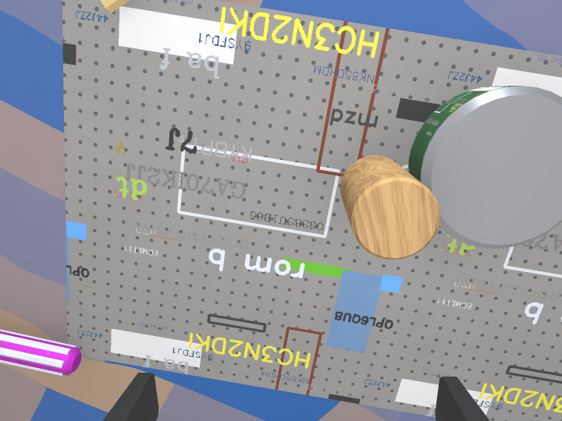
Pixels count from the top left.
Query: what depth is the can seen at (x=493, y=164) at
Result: 195 mm.
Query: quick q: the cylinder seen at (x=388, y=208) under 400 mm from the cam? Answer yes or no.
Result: yes
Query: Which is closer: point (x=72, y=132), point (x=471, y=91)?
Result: point (x=471, y=91)
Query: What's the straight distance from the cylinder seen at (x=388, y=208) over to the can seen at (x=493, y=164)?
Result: It comes to 65 mm.
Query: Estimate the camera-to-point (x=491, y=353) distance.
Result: Point (x=491, y=353) sits about 267 mm away.
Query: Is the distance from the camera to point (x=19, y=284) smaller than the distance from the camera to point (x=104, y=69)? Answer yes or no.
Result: no
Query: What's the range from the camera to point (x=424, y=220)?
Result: Maybe 176 mm.
